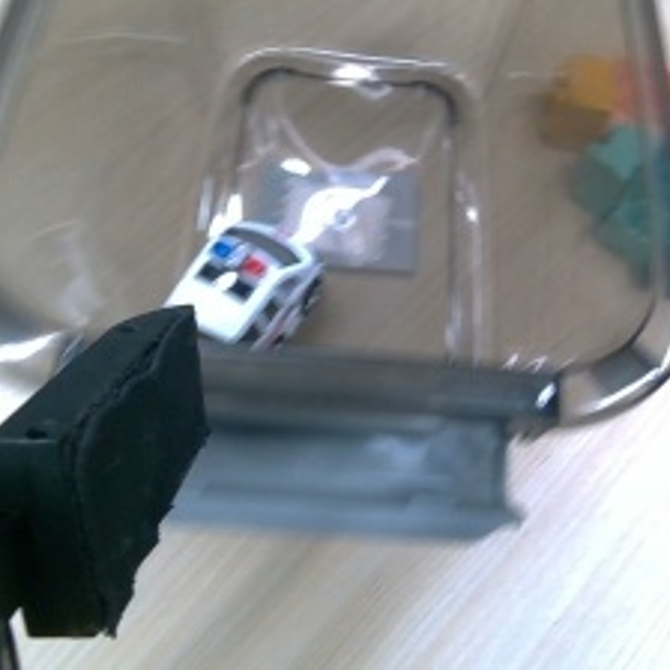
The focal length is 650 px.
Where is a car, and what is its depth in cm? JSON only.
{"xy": [252, 285], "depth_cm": 22.7}
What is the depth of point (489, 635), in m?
0.23
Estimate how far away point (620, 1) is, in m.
0.18
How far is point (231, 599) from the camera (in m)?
0.23
